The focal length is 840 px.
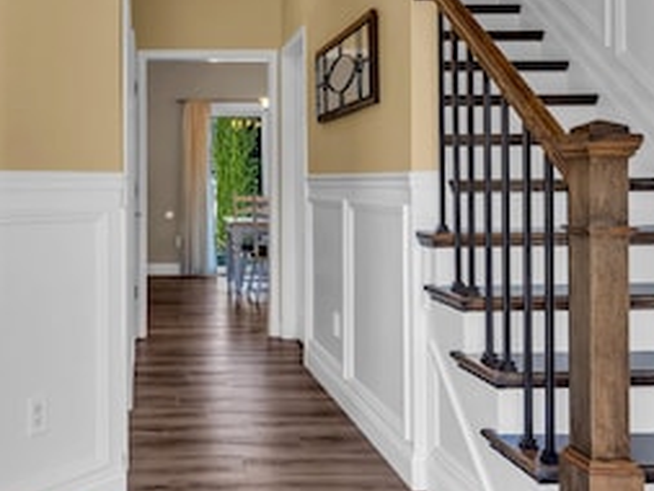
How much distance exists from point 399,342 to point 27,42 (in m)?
1.78

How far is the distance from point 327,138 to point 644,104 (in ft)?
5.40

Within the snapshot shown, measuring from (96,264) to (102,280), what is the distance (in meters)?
0.06

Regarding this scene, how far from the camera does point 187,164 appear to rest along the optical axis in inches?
394

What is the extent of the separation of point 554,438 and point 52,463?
1443mm

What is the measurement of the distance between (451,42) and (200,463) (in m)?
1.80

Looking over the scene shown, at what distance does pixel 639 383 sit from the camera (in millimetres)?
2500

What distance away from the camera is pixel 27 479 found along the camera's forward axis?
249 cm

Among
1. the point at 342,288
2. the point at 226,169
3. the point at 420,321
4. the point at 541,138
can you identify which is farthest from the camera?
the point at 226,169

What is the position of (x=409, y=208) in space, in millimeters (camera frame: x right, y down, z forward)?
(279, -145, 3175)

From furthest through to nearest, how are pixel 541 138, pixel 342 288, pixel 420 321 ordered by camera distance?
pixel 342 288, pixel 420 321, pixel 541 138

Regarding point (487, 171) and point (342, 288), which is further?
point (342, 288)

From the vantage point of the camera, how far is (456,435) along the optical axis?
2891 millimetres

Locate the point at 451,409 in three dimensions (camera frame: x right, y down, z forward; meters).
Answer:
(0.37, 0.52, 2.92)

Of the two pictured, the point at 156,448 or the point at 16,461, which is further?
the point at 156,448

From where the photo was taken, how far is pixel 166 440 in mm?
3491

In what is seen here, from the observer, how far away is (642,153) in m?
3.33

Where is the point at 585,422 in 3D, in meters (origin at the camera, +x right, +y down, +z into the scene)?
(0.56, 0.39, 2.09)

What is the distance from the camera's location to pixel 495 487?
2.59 m

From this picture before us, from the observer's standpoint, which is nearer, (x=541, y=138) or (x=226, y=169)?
(x=541, y=138)

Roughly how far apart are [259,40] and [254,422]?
291cm

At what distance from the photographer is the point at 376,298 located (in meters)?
3.63

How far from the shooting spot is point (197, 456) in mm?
3329
